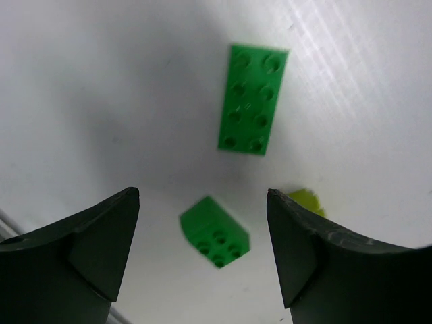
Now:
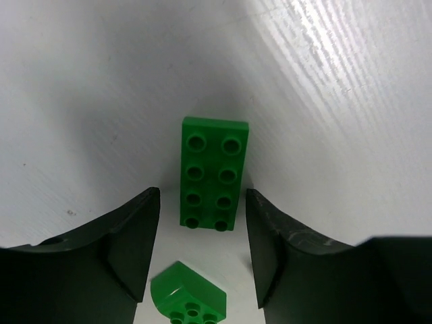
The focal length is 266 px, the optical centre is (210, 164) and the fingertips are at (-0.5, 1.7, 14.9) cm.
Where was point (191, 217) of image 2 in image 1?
[229, 137]
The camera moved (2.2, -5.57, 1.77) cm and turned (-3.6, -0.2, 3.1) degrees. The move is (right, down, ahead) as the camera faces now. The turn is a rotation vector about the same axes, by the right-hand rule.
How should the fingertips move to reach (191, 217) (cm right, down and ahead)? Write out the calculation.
In image 1: (229, 137)
Lens distortion: small
With the camera's turn undone = (229, 137) rotated by (3.6, 0.2, -3.1) degrees = (228, 119)
Shift in y = 119 − 217 = -98 px
Pixels from centre = 119 − 164 = -45 px
Depth = (focal length × move down − pixels from centre × move ahead) ÷ shift = (266 × (-5.57) − (-45) × 1.77) ÷ (-98) = (-1481.62 − (-79.65)) ÷ (-98) = -1401.97 ÷ (-98) = 14.3 cm
Right of the camera = (x − centre x) × depth ÷ focal length = (191 − 210) × 14.3 ÷ 266 = -1.0 cm
Down from the camera = (y − centre y) × depth ÷ focal length = (217 − 164) × 14.3 ÷ 266 = 2.8 cm
From the fingertips = (right, down, depth) − fingertips = (-1.0, 2.8, 14.3) − (-0.5, 1.7, 14.9) = (-0.5, 1.1, -0.6) cm
Is that point where the fingertips would close? yes
